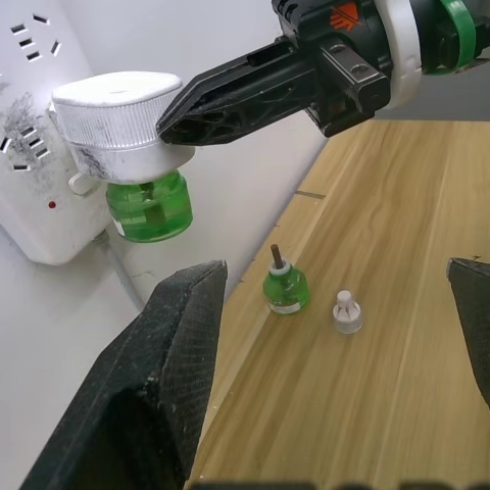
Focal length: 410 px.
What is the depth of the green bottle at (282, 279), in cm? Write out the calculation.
Real span ≈ 3.9 cm
Endpoints: (264, 285), (301, 273)
Span in the image = √((301 − 264)² + (285 − 273)²) = 39 px
Depth = focal length × real span / span in the image = 410 × 3.9 / 39 = 41.0 cm
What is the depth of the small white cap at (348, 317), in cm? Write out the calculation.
Real span ≈ 4.0 cm
Endpoints: (342, 291), (352, 333)
Span in the image = √((352 − 342)² + (333 − 291)²) = 43 px
Depth = focal length × real span / span in the image = 410 × 4.0 / 43 = 38.1 cm
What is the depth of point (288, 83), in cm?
17.5
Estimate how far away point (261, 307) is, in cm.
41.4
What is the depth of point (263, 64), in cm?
18.1
